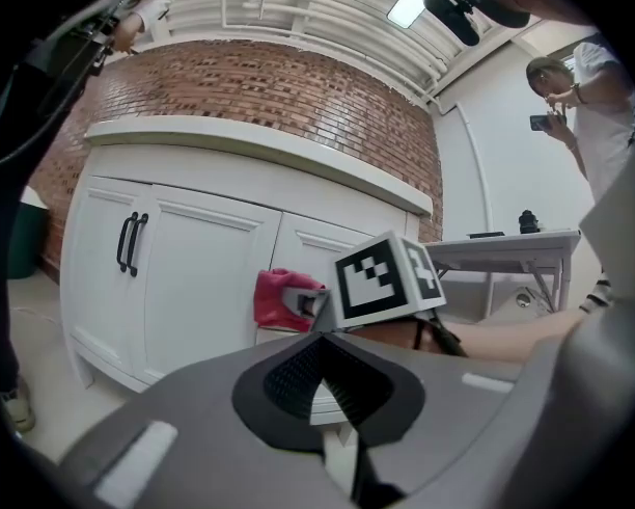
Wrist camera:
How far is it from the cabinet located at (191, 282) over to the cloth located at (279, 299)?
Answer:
17.9 cm
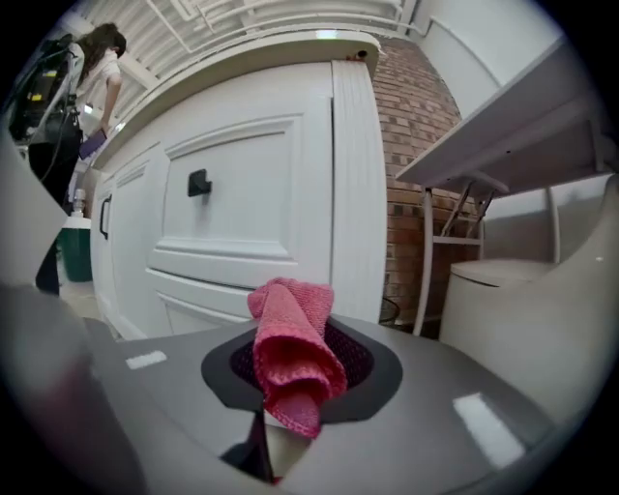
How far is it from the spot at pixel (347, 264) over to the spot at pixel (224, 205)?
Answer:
14.8 cm
